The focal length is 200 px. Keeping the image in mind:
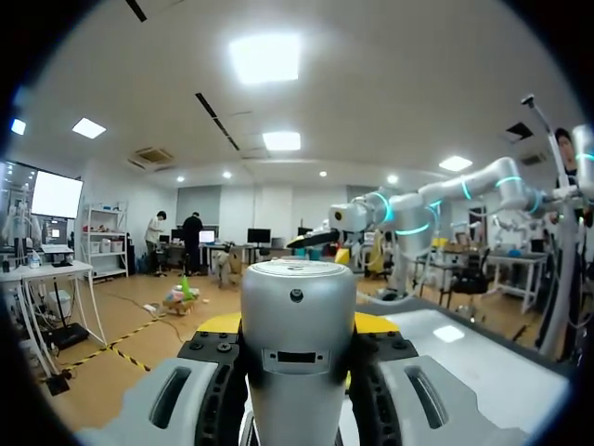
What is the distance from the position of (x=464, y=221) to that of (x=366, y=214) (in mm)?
5498

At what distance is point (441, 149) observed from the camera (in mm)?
2752

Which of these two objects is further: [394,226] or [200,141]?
[200,141]

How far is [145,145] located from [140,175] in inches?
64.49

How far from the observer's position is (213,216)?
4.714m

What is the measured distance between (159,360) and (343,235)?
170.4cm

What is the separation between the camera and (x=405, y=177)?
4.345m

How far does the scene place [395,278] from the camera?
2072mm

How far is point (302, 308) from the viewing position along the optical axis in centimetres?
6.8

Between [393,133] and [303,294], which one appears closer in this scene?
[303,294]

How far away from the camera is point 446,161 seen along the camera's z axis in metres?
3.206

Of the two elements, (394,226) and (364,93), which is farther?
(364,93)

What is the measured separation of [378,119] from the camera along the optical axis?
2298mm

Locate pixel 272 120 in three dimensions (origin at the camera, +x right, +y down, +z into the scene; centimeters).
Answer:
(-41.3, -154.6, 245.2)

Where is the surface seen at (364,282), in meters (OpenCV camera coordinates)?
(1.306, 1.109, 3.862)

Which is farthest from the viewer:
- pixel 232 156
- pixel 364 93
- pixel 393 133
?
pixel 232 156

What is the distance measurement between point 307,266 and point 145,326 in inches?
94.82

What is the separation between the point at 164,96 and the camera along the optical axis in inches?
58.01

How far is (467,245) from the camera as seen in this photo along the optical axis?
2946 millimetres

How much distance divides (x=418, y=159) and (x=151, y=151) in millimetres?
5359

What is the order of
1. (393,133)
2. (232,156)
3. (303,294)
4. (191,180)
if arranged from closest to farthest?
(303,294) → (393,133) → (232,156) → (191,180)

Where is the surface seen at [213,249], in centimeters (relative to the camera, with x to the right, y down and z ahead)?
(-208.4, 46.7, 433.5)

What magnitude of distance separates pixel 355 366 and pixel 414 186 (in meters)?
5.693
